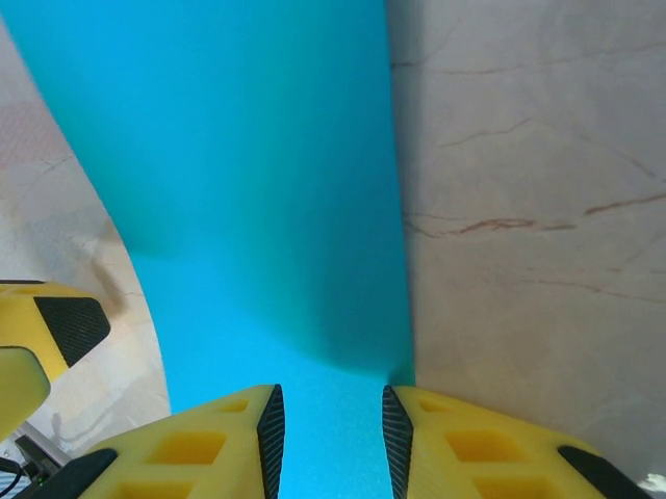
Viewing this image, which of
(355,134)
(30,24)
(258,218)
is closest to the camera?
(355,134)

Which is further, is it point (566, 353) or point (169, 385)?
point (169, 385)

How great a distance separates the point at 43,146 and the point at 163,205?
0.064 meters

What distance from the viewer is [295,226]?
0.086 metres

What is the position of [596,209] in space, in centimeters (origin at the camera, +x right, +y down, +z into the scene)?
(3.6, -0.6, 5.4)

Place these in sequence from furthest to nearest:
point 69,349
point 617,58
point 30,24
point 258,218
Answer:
point 69,349 → point 30,24 → point 258,218 → point 617,58

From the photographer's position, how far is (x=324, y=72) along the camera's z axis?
0.067 m

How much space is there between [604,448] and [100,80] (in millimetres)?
136

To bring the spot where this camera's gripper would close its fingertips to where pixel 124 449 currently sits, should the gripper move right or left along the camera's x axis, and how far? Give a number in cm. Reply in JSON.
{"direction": "left", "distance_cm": 3.3}

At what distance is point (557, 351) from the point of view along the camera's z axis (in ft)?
0.215

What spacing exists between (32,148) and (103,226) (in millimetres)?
41

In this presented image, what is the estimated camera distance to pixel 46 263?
0.187m

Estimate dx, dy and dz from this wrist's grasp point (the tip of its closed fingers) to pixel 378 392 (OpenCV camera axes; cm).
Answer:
(1.0, -0.2, 0.1)

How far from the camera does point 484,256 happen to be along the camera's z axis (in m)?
0.066

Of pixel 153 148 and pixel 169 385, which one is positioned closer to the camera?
pixel 153 148

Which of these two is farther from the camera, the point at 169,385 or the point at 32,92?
the point at 169,385

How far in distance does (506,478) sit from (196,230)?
87 mm

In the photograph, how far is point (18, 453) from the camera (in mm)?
476

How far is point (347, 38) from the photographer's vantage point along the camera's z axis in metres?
0.063

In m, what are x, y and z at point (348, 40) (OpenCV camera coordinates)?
(0.003, -0.033, 0.063)

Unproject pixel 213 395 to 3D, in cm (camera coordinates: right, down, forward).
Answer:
(-4.0, 5.1, 14.4)

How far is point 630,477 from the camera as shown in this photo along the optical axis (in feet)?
0.221

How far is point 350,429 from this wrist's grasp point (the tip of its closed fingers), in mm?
19

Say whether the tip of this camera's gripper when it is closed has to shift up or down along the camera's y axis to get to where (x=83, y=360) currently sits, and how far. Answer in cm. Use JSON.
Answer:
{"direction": "down", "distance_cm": 2.3}

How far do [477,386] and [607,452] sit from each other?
0.88 inches

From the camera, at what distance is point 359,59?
0.063 m

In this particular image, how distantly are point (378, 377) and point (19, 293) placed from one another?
0.136 m
